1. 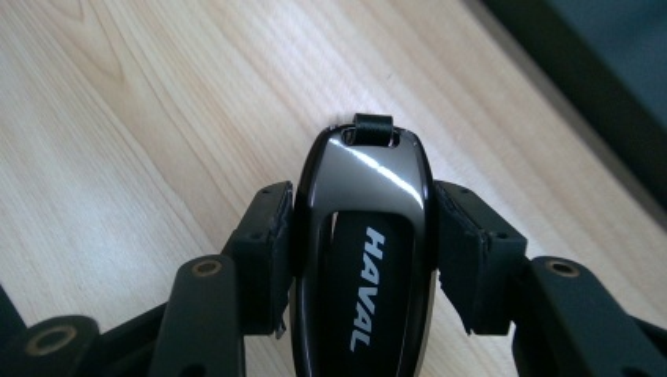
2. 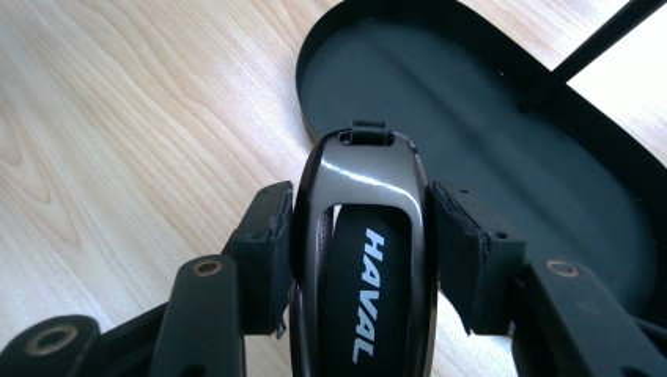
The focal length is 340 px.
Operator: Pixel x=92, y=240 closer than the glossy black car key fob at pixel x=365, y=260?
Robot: No.
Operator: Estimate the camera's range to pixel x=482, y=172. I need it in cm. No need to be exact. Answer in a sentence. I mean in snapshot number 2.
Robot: Pixel x=482, y=172 sits about 25 cm away.
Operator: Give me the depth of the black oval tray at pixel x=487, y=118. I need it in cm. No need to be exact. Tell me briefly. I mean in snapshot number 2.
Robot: 26 cm from the camera.
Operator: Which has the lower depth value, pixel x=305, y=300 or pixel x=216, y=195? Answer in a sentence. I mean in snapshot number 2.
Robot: Pixel x=305, y=300 is in front.
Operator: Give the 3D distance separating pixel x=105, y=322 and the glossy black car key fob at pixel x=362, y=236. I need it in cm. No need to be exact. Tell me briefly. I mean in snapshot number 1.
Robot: approx 14 cm
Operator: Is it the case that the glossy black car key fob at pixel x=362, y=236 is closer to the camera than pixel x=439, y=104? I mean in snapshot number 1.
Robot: Yes.
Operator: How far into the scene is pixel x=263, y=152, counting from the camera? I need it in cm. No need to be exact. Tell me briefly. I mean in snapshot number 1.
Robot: 16 cm.
